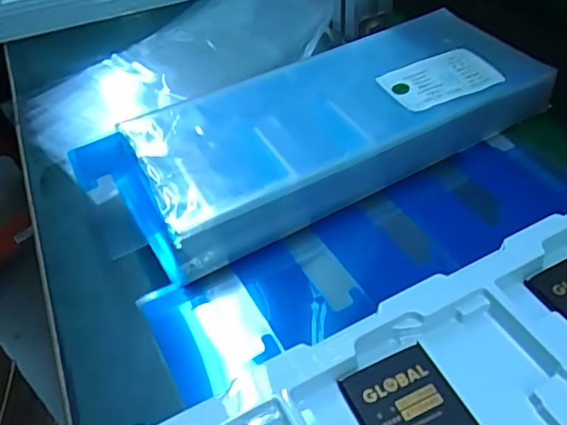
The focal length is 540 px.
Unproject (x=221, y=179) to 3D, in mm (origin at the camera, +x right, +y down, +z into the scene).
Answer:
(-39, -21, 342)

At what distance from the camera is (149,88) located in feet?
1.59

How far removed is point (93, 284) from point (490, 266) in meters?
0.23

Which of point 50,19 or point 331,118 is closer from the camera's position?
point 331,118

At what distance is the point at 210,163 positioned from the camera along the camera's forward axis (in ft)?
1.16

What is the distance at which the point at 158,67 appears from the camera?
0.53 meters

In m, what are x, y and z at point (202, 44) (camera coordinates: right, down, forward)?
(-0.078, -0.162, 0.524)

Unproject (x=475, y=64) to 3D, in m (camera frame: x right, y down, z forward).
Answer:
(0.143, -0.110, 0.403)

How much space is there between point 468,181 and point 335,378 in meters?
0.25

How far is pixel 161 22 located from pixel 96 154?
259mm

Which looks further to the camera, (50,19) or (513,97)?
(50,19)

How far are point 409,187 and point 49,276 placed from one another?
9.88 inches

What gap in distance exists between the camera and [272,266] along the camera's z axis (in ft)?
1.20

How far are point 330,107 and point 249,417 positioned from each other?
0.24m

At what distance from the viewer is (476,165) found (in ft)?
1.36

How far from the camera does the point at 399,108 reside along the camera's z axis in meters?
0.38

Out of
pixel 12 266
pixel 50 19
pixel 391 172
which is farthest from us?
pixel 12 266

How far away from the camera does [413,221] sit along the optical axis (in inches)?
16.48

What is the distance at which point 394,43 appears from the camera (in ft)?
1.41

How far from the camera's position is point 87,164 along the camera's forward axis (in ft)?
1.22

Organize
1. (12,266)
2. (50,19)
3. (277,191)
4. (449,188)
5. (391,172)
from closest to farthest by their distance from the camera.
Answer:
(277,191)
(391,172)
(449,188)
(50,19)
(12,266)

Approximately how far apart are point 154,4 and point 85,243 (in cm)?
35.0
